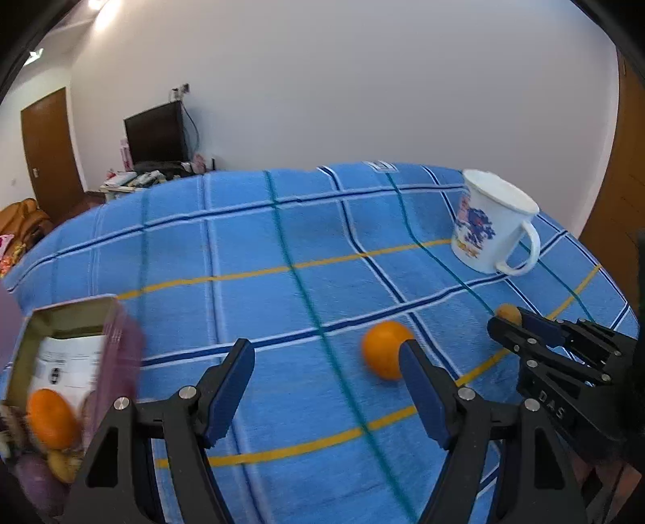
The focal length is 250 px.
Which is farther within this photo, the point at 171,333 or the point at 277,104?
the point at 277,104

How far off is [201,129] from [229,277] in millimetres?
1607

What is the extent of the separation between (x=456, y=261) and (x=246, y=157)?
1.42 metres

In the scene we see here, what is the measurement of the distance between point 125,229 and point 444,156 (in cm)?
120.0

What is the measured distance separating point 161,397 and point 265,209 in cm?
20.7

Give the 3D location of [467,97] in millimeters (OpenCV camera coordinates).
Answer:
(622, -789, 732)

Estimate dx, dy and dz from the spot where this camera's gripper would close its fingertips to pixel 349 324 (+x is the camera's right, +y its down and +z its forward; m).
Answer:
(0.019, 0.002, 0.060)

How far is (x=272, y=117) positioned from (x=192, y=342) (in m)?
1.33

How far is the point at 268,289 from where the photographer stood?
0.698 feet

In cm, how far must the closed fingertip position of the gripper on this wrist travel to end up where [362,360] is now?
5.1

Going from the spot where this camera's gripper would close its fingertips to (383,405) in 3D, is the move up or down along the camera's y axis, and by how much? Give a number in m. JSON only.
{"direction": "down", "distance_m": 0.048}

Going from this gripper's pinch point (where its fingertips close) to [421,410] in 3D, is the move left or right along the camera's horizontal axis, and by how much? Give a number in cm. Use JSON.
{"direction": "right", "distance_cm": 3.7}

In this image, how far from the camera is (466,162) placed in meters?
0.93

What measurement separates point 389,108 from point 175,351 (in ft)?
3.91

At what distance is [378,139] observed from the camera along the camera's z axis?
1.03m

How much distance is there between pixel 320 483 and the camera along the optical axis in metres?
0.10

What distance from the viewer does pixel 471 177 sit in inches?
8.68

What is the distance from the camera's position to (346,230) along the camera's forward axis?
27.5 centimetres

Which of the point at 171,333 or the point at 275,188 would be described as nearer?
the point at 171,333

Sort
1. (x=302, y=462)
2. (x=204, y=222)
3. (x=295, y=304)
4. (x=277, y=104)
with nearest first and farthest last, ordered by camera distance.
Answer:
(x=302, y=462) → (x=295, y=304) → (x=204, y=222) → (x=277, y=104)

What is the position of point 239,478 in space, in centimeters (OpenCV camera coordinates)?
(-4.9, 11.5, 10.1)

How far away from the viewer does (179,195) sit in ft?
0.78

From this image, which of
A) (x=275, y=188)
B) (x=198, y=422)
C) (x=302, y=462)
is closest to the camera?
(x=198, y=422)

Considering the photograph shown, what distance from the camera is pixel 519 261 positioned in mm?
259

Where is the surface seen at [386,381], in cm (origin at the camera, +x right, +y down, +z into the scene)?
(4.2, 7.1, 15.5)

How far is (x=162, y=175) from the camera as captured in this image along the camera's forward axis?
4.389 feet

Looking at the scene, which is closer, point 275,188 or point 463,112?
point 275,188
